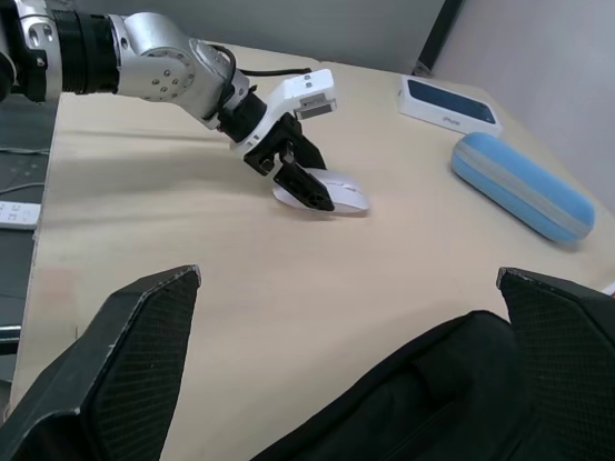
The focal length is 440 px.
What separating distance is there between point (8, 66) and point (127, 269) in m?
0.154

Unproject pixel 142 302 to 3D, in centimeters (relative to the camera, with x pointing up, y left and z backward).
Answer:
(-1.2, 2.8, -7.4)

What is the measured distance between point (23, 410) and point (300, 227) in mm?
375

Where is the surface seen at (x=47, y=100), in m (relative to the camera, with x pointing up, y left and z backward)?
(0.095, 0.190, -0.320)

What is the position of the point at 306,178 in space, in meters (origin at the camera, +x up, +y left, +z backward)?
(0.051, 0.001, -0.434)

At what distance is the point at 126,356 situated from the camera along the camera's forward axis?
0.213ft

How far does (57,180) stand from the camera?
37.3 cm

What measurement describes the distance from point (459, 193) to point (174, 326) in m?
0.538

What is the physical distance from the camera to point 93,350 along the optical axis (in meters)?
0.064

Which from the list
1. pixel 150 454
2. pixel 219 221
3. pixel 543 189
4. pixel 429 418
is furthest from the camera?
pixel 543 189

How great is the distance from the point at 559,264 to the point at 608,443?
52.2 cm

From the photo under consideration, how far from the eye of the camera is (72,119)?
0.439 metres

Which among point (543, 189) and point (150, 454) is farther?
point (543, 189)

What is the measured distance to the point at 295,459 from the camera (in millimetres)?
227

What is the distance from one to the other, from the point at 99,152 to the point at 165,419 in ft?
1.281

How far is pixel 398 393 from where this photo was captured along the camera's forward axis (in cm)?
27.9

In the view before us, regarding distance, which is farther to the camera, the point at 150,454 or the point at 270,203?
the point at 270,203

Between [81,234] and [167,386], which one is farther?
[81,234]

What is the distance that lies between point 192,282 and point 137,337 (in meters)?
0.031

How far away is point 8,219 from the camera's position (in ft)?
3.682

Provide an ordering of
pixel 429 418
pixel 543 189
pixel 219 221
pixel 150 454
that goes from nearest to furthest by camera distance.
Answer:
pixel 150 454, pixel 429 418, pixel 219 221, pixel 543 189

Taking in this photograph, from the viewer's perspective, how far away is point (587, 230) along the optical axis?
534 mm

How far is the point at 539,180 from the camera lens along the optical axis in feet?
1.850
